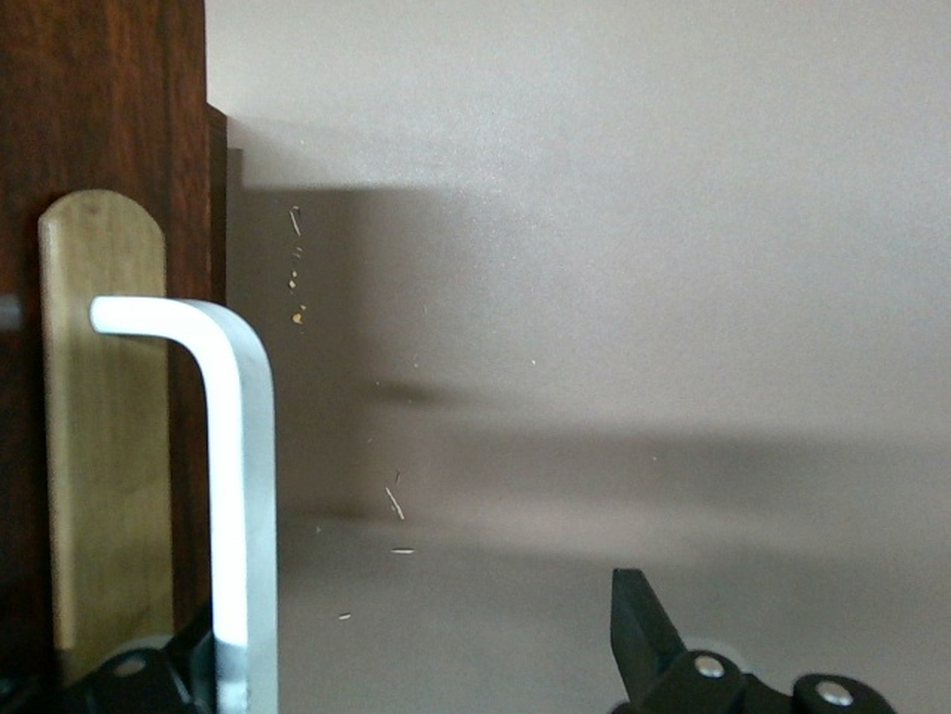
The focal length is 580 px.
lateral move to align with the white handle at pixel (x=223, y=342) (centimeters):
left 3.9
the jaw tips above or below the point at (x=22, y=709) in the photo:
above
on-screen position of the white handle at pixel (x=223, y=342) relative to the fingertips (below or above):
above
